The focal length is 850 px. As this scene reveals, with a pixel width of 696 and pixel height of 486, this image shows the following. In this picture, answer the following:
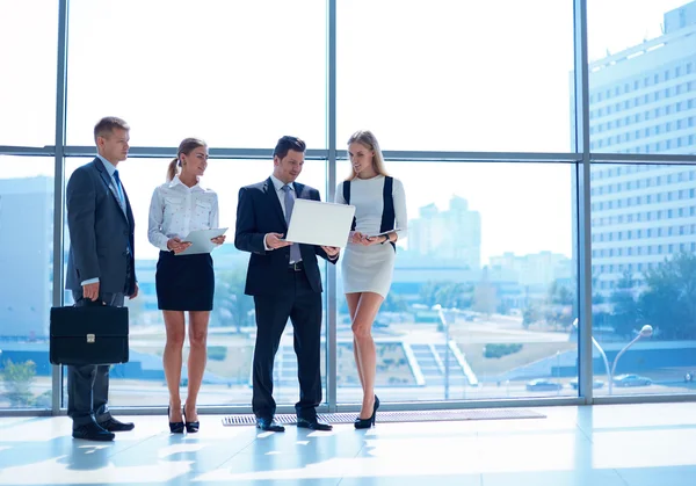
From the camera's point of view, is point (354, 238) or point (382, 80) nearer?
point (354, 238)

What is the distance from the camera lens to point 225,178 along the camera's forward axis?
488 centimetres

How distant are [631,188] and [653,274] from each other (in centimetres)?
55

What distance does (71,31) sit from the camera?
4.79m

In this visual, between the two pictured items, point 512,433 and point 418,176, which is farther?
point 418,176

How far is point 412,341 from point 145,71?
2.18m

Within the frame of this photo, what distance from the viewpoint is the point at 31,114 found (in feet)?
15.6

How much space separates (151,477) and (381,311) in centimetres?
214

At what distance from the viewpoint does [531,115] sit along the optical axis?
5.07m

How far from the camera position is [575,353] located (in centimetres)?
512

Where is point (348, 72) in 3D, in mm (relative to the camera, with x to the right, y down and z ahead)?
(3, -980, 4910)

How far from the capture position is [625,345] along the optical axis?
5.18 meters

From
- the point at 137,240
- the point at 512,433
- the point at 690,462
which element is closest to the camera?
the point at 690,462

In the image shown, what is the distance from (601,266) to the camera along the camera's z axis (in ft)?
16.9

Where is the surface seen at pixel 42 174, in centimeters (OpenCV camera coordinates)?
(-171, -38, 478)

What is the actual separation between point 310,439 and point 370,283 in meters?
0.83

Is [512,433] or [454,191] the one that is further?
[454,191]

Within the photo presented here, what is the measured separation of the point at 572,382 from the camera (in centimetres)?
512

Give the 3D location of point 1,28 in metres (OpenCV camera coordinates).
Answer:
(-1.94, -1.20, 4.79)

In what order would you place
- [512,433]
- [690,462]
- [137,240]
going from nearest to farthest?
[690,462], [512,433], [137,240]

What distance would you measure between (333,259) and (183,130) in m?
1.25

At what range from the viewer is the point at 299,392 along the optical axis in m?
4.54

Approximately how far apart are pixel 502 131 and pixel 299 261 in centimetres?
158
